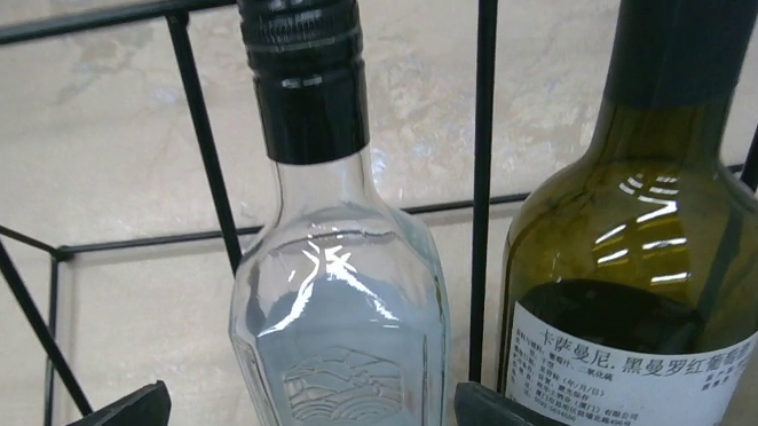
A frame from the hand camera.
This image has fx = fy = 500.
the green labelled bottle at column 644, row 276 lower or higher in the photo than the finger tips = higher
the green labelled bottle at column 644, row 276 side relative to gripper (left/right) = right
